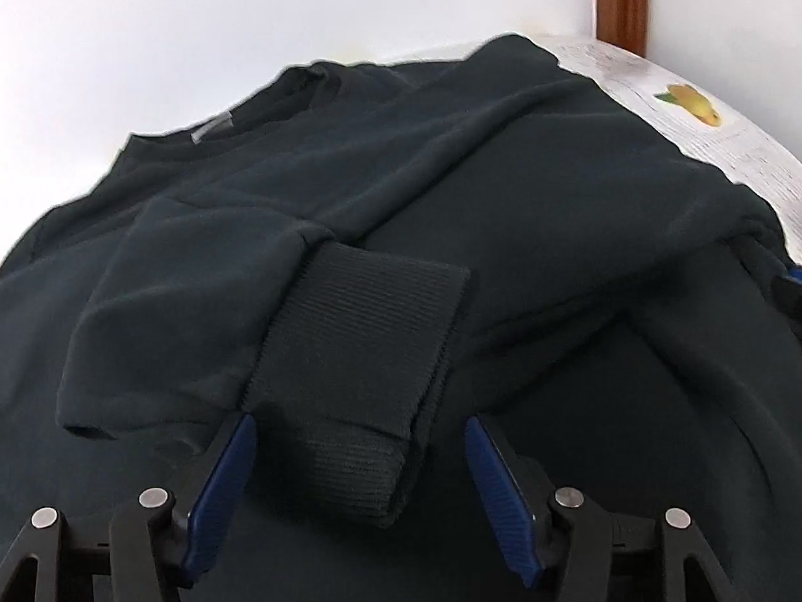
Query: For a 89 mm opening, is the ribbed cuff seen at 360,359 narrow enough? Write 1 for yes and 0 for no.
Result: 1
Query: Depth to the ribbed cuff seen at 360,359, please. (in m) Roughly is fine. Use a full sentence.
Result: The depth of the ribbed cuff seen at 360,359 is 0.12 m.
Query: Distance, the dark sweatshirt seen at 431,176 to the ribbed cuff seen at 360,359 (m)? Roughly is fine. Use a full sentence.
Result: The straight-line distance between the dark sweatshirt seen at 431,176 and the ribbed cuff seen at 360,359 is 0.10 m.
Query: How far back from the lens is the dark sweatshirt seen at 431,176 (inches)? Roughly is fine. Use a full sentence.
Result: The estimated depth of the dark sweatshirt seen at 431,176 from the camera is 7 in.
